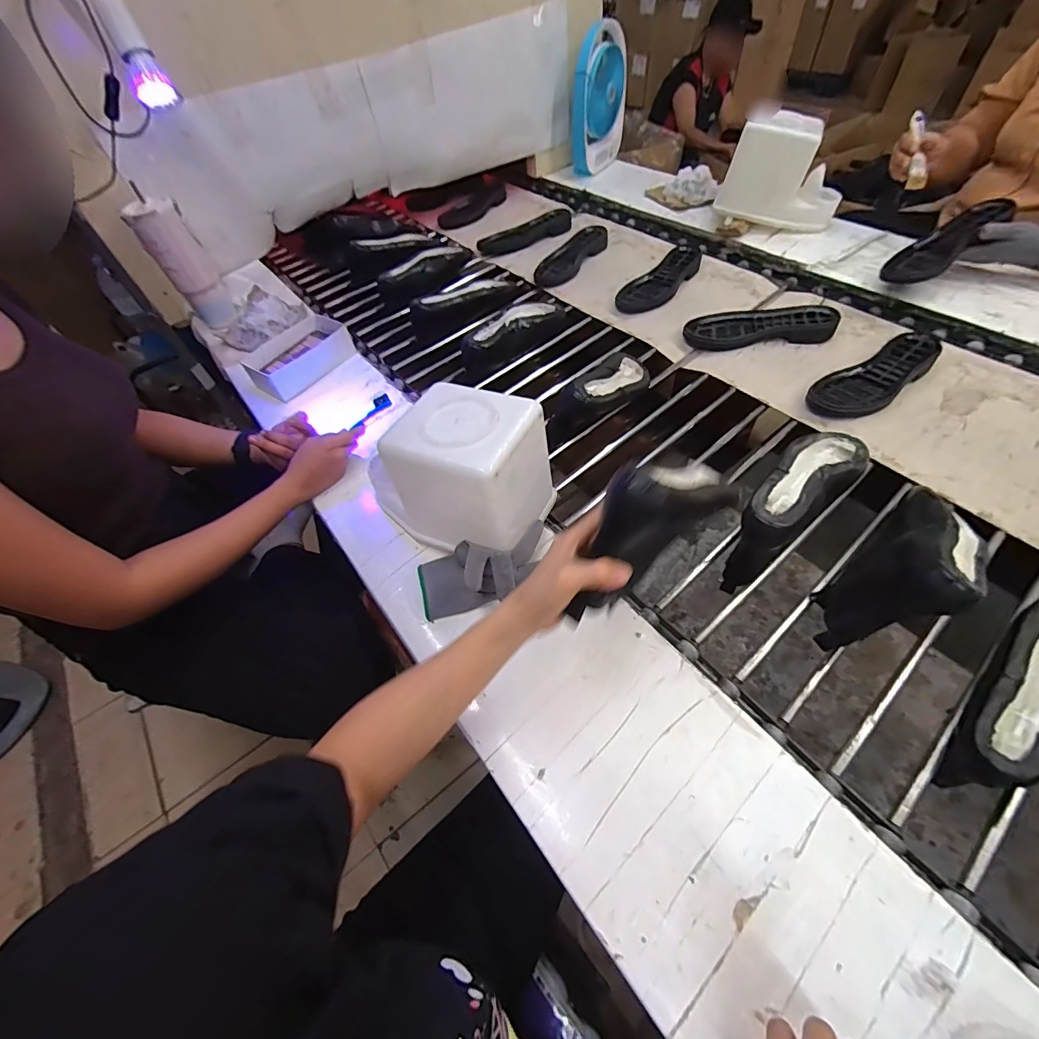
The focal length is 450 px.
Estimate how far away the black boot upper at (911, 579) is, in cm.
48.9
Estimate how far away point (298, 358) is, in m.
0.835
